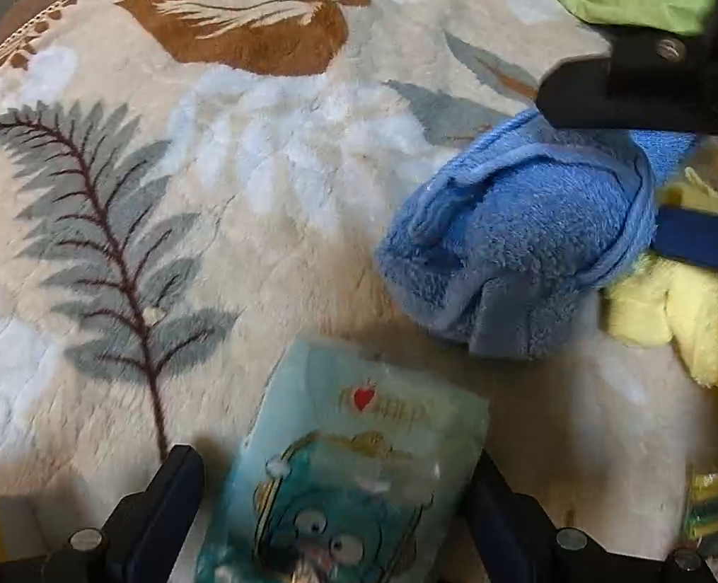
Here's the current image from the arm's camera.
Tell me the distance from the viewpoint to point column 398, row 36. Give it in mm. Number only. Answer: 189
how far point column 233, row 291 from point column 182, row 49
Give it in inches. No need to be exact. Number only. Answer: 5
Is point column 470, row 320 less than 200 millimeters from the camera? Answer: yes
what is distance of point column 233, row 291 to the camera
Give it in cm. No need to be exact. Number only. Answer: 13
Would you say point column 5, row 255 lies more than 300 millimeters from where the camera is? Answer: no
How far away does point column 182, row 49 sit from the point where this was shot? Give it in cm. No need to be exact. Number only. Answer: 18
